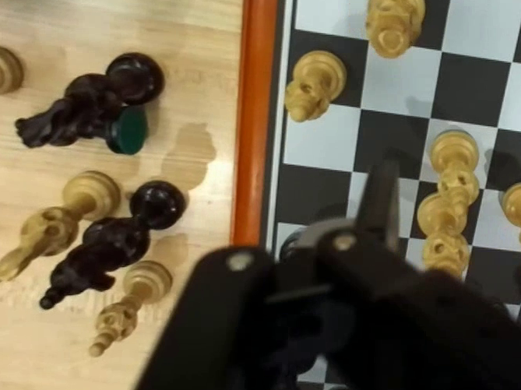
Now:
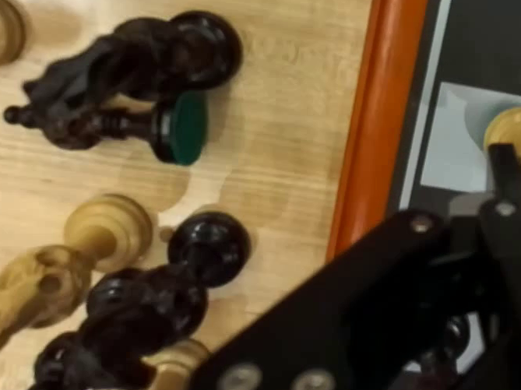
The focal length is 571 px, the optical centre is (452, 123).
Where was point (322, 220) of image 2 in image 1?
[230, 185]
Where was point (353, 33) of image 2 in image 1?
[236, 63]
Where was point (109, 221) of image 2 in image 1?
[90, 189]
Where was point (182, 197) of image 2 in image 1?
[137, 171]
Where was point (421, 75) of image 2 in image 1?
[275, 94]
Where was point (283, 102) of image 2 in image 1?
[195, 109]
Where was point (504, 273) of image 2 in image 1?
on the gripper
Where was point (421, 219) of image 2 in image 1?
on the gripper
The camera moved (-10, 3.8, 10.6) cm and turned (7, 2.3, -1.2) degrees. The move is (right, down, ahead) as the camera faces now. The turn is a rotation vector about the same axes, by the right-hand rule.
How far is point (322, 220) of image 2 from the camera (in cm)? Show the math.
Match in image 1: (230, 185)
Lens distortion: small
Without the rotation = (230, 185) rotated by (-7, -2.3, 1.2) degrees = (196, 253)
Parallax in x = 196 - 322 = -126 px
Pixels from centre = 196 - 452 = -256 px
Depth = (focal length · move right - pixels from centre · move ahead) / parallax = (571 · (-10) - (-256) · 10.6) / (-126) = (-5710 - (-2713.6)) / (-126) = -2996.4 / (-126) = 23.8 cm
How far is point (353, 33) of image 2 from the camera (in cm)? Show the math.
Match in image 1: (236, 63)
Lens distortion: small
Without the rotation = (236, 63) rotated by (-7, -2.3, 1.2) degrees = (211, 128)
Parallax in x = 211 - 353 = -142 px
Pixels from centre = 211 - 452 = -241 px
Depth = (focal length · move right - pixels from centre · move ahead) / parallax = (571 · (-10) - (-241) · 10.6) / (-142) = (-5710 - (-2554.6)) / (-142) = -3155.4 / (-142) = 22.2 cm
